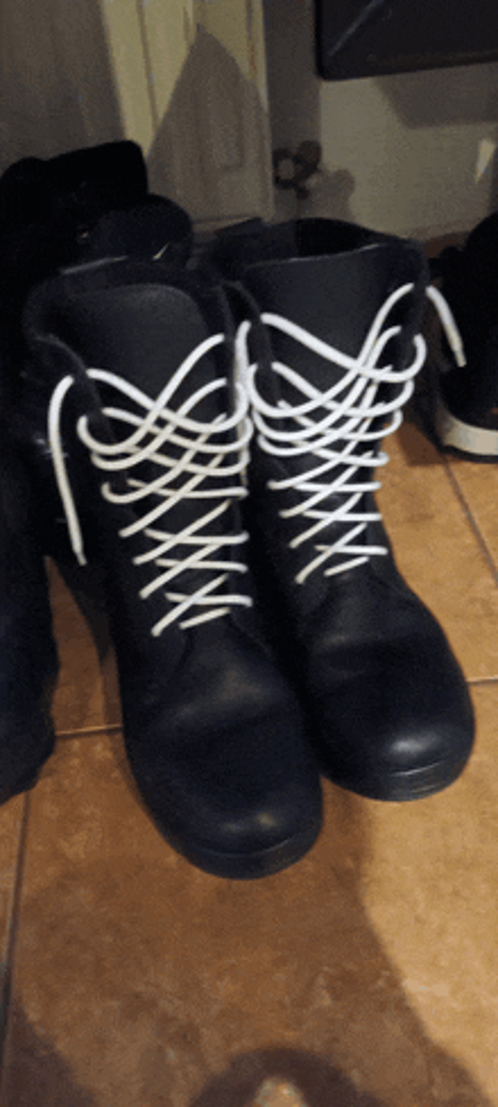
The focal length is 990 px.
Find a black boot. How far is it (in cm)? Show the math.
Location: (173, 553)
Opposite edges: (100, 268), (250, 874)
Size in pixels = √((250 - 100)² + (874 - 268)²) = 624 px
Physical size ≈ 32.0 cm
Depth = focal length × physical size / size in pixels = 990 × 32.0 / 624 = 50.8 cm
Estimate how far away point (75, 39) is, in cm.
76.0
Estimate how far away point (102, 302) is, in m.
0.451
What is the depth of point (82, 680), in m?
0.609
